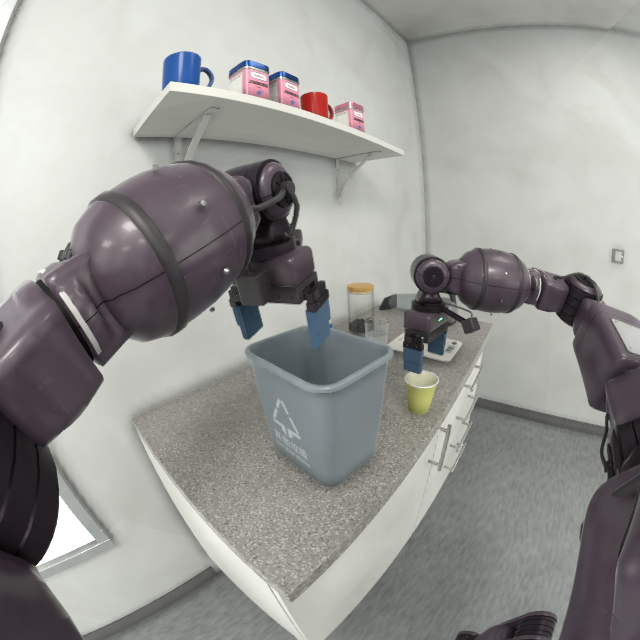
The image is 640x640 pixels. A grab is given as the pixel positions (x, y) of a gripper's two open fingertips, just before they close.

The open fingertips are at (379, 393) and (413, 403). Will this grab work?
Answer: No

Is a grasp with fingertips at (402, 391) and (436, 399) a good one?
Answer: Yes

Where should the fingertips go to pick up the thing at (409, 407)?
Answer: [[399, 394], [439, 398]]

